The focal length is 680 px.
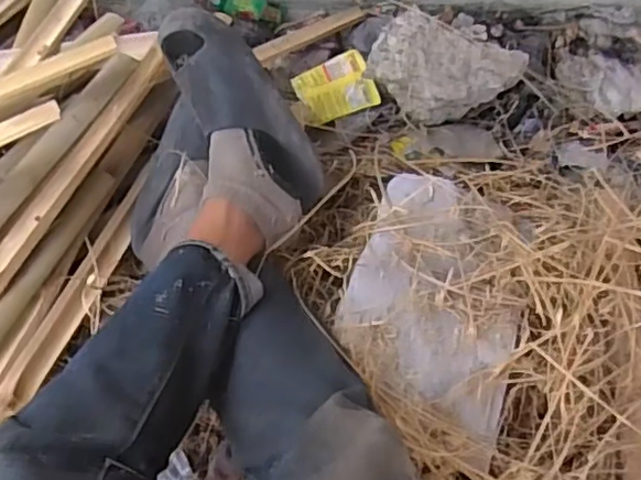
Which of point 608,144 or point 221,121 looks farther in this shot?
point 608,144

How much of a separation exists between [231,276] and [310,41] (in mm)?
584

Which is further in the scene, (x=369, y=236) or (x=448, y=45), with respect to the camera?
(x=448, y=45)

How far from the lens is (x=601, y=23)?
3.862 ft

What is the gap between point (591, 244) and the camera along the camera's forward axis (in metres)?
0.805

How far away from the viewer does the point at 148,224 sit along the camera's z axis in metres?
0.867

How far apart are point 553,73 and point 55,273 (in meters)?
0.819

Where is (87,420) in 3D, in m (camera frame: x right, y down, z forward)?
(-0.186, 0.143, 0.544)

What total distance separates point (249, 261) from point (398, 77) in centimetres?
42.8

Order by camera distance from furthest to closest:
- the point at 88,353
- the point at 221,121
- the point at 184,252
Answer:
1. the point at 221,121
2. the point at 184,252
3. the point at 88,353

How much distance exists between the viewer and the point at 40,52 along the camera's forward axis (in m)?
0.926

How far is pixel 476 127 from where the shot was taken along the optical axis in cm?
108.4

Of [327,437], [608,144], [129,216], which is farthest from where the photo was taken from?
[608,144]

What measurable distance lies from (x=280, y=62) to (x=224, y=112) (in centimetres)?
37.2

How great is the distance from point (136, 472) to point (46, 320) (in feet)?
1.023

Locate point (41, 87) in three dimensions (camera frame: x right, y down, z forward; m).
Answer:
(-0.358, -0.196, 0.876)

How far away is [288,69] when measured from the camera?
1125mm

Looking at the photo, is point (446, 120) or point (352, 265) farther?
point (446, 120)

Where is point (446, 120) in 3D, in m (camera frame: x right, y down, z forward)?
(0.202, -0.191, 1.091)

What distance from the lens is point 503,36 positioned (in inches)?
45.61

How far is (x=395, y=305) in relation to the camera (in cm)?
76.8

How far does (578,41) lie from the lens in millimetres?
1123

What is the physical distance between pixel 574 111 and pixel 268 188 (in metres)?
0.581
